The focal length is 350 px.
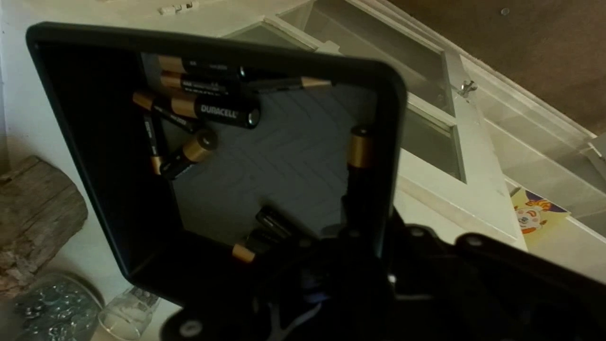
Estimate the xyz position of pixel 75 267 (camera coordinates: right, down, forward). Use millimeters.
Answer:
(-302, 124, 458)

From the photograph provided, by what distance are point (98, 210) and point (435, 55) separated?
988 mm

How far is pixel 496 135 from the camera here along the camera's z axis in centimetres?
87.1

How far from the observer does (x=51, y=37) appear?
152 mm

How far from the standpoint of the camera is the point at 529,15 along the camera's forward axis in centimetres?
104.4

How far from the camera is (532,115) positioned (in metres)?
1.103

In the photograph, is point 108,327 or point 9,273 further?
point 108,327

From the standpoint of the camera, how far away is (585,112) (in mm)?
1141

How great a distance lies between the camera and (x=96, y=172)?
0.647ft

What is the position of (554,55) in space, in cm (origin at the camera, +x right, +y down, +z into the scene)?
(77.2, -36.5, 107.9)

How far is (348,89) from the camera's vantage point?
15.2cm

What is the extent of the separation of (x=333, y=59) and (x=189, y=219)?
0.187 metres

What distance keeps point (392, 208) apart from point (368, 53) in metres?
0.709

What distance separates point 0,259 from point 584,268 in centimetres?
91.1

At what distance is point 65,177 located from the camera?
1.197 feet

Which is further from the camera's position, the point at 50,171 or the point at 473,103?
the point at 473,103

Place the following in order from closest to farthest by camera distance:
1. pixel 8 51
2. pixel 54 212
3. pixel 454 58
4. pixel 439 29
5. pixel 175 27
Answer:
1. pixel 8 51
2. pixel 54 212
3. pixel 175 27
4. pixel 454 58
5. pixel 439 29
